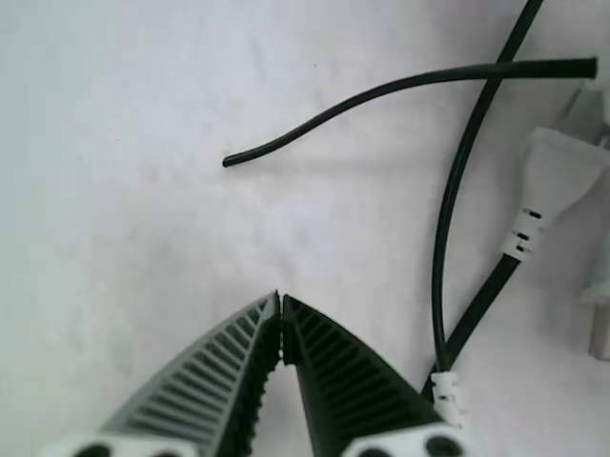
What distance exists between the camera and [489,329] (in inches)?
5.50

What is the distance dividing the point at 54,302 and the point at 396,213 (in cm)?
18.1

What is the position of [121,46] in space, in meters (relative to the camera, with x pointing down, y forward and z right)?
(-0.093, 0.220, -0.095)

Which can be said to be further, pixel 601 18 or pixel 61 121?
pixel 61 121

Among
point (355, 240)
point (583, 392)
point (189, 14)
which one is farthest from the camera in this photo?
point (189, 14)

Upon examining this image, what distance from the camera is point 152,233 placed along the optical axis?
0.652 feet

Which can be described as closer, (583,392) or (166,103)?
(583,392)

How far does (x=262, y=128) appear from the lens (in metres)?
0.181

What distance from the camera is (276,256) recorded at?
0.566 feet

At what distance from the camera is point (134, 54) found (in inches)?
8.49

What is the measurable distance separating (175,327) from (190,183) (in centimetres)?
6.4

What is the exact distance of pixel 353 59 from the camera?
167mm

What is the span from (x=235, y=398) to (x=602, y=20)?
0.155 metres

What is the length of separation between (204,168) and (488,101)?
0.383 feet

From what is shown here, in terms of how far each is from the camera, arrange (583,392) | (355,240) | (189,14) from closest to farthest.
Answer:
(583,392), (355,240), (189,14)

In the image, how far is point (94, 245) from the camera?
0.700ft

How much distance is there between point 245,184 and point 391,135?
63 mm

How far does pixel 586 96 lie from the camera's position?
5.33 inches

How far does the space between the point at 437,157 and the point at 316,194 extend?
1.84 inches

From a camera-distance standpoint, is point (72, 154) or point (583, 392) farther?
point (72, 154)

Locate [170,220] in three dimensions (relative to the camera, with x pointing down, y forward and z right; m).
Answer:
(-0.004, 0.196, -0.062)

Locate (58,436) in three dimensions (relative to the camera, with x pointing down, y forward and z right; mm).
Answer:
(102, 210, -121)

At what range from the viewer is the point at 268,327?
0.114 metres
